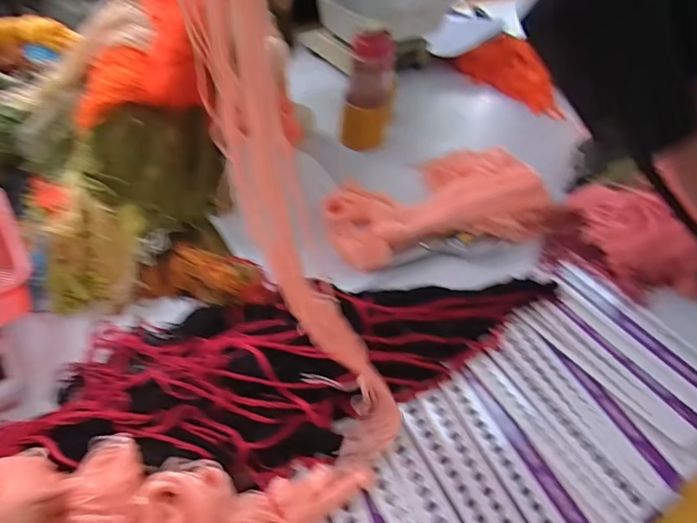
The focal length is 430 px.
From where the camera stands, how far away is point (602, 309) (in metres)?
0.58

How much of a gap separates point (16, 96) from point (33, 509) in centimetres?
57.1

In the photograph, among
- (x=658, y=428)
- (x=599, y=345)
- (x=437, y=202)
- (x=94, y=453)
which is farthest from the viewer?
(x=437, y=202)

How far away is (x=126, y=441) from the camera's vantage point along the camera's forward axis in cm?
35.8

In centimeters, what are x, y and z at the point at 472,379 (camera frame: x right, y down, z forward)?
(13.5, 13.1, 49.1)

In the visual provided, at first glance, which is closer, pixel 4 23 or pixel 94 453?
pixel 94 453

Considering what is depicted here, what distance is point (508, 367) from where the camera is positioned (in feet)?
1.67

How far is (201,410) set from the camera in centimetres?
39.9

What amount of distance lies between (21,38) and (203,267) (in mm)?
627

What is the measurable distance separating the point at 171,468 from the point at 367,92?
23.79 inches

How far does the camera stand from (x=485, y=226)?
25.19 inches

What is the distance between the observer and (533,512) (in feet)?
1.32

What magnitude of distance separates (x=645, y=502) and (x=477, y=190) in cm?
42.0

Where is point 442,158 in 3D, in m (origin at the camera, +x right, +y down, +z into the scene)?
(0.159, -0.178, 0.763)

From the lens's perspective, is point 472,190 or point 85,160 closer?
point 85,160

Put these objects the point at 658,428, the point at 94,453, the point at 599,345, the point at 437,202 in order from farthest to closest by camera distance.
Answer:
the point at 437,202 > the point at 599,345 > the point at 658,428 > the point at 94,453

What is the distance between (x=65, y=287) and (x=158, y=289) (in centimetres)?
10.6

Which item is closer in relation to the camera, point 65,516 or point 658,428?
point 65,516

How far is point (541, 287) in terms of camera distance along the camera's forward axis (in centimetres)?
59.0

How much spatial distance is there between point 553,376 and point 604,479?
107mm

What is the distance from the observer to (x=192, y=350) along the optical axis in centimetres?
44.2

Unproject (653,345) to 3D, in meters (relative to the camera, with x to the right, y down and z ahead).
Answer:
(0.368, 0.102, 0.559)

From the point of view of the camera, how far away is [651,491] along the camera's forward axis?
42.9 cm
